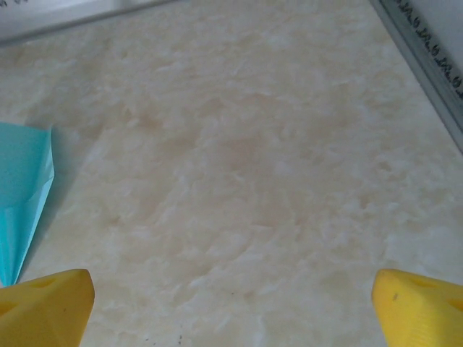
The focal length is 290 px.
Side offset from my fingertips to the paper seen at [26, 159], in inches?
Left: 10 inches.
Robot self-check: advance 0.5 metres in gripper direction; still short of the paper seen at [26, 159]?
No.
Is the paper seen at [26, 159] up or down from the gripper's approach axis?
Down.
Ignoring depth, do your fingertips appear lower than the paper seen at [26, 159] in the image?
Yes.
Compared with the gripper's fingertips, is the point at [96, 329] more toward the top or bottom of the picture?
Bottom.
